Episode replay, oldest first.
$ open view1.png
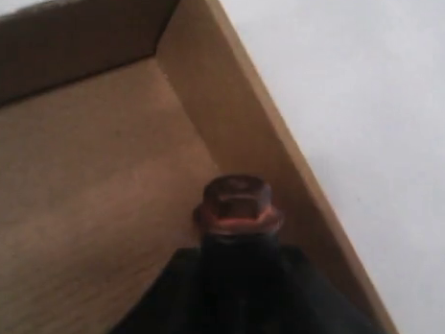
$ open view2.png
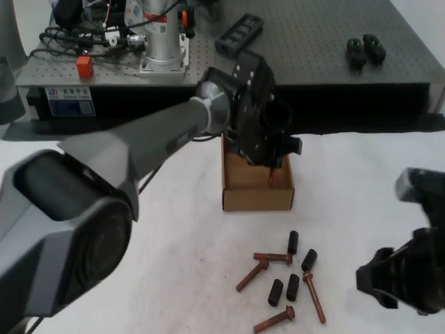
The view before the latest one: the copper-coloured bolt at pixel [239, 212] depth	101 millimeters
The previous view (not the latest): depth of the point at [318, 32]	210 millimeters
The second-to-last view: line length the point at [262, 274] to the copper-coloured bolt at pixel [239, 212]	14 millimeters
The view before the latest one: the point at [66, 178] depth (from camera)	162 millimeters
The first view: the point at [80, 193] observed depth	162 millimeters
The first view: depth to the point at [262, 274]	101 millimeters
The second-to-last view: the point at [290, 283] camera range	96 millimeters
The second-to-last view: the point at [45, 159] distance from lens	161 millimeters
